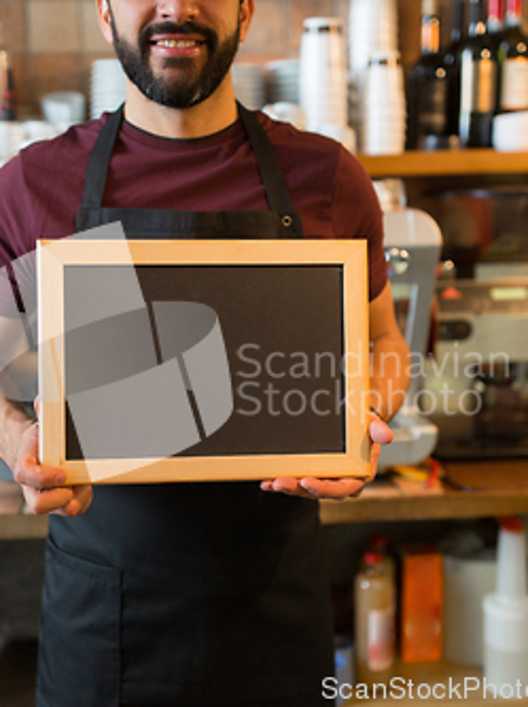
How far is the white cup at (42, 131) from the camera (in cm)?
178.9
